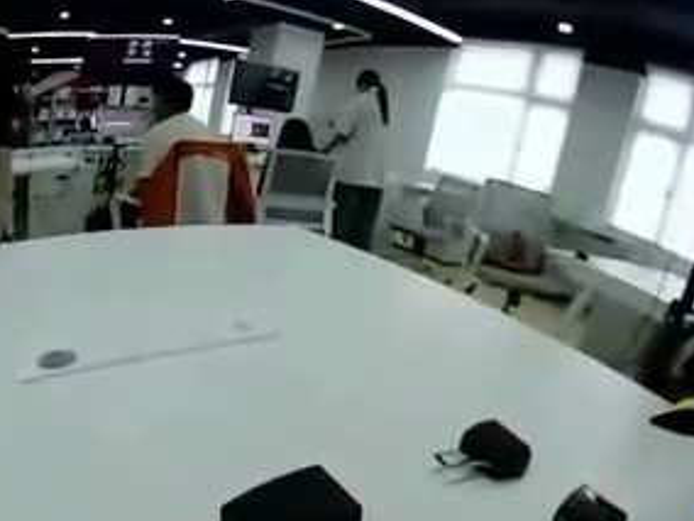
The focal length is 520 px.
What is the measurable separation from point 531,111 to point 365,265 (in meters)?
4.823

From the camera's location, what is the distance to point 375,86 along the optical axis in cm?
431.7

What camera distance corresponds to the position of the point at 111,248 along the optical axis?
36.25 inches

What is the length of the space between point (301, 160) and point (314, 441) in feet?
11.539

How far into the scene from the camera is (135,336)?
534mm

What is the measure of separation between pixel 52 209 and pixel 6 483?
3166mm

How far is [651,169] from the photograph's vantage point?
14.196 ft

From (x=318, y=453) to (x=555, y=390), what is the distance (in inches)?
14.57

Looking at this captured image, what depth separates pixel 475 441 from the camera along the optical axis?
15.67 inches

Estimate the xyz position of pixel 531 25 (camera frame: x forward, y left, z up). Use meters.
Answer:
(5.088, -1.914, 2.729)

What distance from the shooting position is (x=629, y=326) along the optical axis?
236.5cm

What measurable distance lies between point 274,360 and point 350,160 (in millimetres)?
3915

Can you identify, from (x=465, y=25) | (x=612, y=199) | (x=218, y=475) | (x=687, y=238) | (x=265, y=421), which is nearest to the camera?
(x=218, y=475)

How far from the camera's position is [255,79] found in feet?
14.848

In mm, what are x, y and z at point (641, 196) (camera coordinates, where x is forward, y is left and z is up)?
(4377, -2714, 795)

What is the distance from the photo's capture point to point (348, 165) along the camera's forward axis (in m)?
4.332

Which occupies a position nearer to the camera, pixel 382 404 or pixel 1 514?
pixel 1 514

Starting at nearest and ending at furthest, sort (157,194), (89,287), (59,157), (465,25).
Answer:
(89,287) → (157,194) → (59,157) → (465,25)

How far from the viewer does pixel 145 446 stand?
0.341 meters

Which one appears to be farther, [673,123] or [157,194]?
[673,123]

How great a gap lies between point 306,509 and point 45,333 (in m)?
0.400

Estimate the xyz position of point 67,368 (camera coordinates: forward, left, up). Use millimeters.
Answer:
(438, 267, -85)

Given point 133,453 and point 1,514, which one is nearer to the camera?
point 1,514
